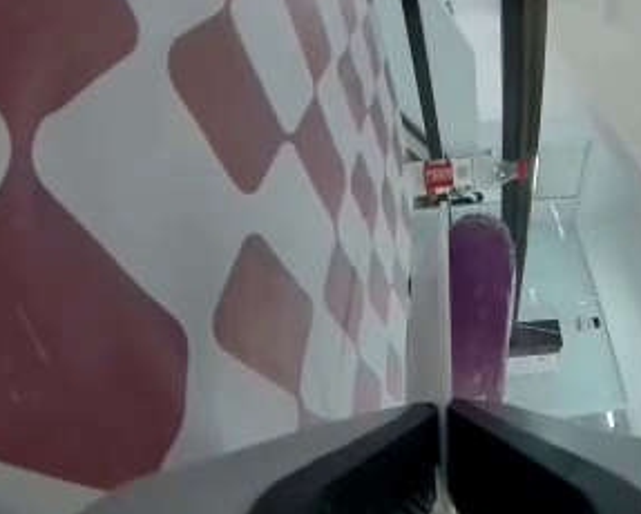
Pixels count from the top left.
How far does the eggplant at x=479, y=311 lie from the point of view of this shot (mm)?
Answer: 122
